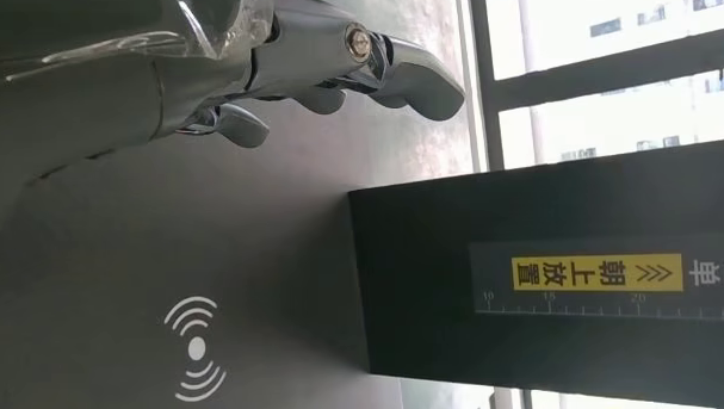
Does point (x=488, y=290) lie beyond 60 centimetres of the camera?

no

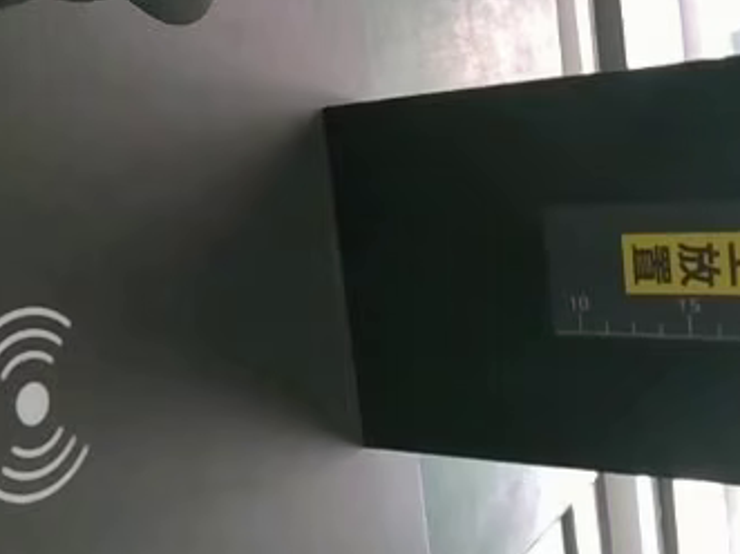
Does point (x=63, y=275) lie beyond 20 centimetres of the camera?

yes

